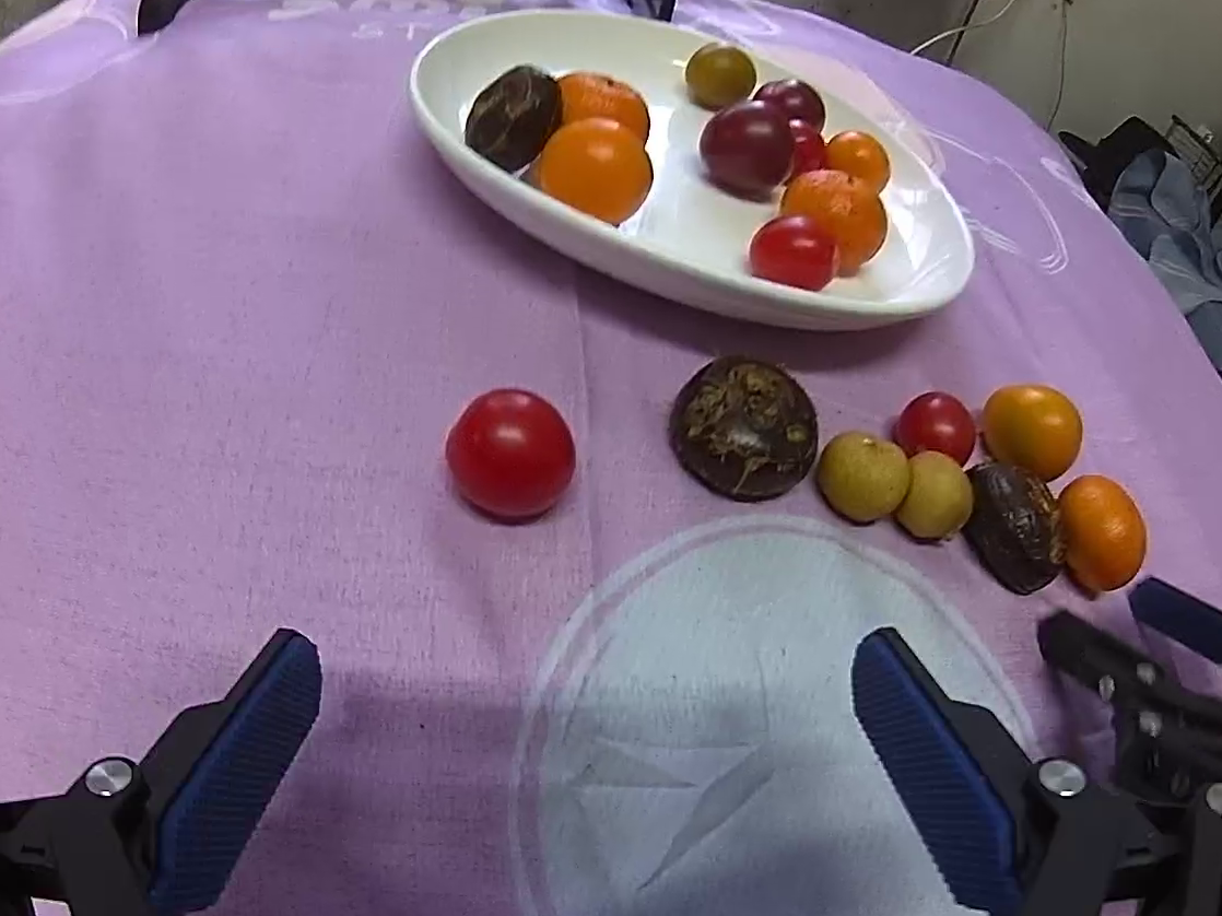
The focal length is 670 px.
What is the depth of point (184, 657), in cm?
12.7
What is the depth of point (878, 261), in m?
0.27
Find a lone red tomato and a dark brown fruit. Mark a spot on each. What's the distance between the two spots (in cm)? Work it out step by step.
Lone red tomato: at (508, 454), depth ≈ 15.2 cm
Dark brown fruit: at (744, 426), depth ≈ 17.7 cm
Gap in the image plane ≈ 6.1 cm
Depth gap = 17.7 - 15.2 = 2.5 cm
Straight-line distance = √(gap in the image plane² + depth gap²) = √(6.1² + 2.5²) = 6.6 cm
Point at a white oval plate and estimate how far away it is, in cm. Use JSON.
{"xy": [704, 279], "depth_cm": 18.6}
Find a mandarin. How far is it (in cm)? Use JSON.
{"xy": [1104, 532], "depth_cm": 18.0}
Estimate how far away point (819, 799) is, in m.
0.14
